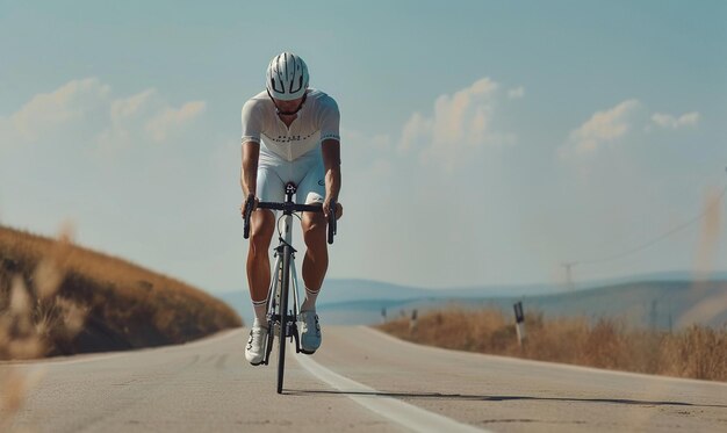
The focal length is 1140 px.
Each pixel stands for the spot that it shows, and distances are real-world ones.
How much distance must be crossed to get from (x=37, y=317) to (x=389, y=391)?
15171 mm

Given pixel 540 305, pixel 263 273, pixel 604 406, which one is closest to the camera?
pixel 604 406

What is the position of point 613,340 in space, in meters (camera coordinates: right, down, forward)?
(4.58, 2.27, 20.84)

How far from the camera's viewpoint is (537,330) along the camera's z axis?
2720cm

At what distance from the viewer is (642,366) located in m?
18.4

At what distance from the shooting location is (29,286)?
2531 centimetres

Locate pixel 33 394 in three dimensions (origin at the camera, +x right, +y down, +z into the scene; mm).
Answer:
(-2729, 1468, 9414)

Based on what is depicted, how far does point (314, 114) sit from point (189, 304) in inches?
1429

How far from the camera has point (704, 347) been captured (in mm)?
16625

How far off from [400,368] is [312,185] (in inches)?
220

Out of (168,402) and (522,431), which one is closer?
(522,431)

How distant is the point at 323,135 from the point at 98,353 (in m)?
16.4

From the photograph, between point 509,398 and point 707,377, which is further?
point 707,377

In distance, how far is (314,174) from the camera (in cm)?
1028

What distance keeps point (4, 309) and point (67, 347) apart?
203cm

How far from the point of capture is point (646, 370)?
18.1 metres

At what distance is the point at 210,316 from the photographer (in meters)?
47.8

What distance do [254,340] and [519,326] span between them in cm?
1647

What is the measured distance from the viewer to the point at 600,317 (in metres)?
22.6

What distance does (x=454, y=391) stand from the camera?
32.7 feet

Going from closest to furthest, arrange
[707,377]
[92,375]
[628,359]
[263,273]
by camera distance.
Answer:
[263,273], [92,375], [707,377], [628,359]

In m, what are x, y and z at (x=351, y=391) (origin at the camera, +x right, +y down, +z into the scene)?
(-0.10, 1.50, 9.77)

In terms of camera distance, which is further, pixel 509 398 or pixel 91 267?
pixel 91 267
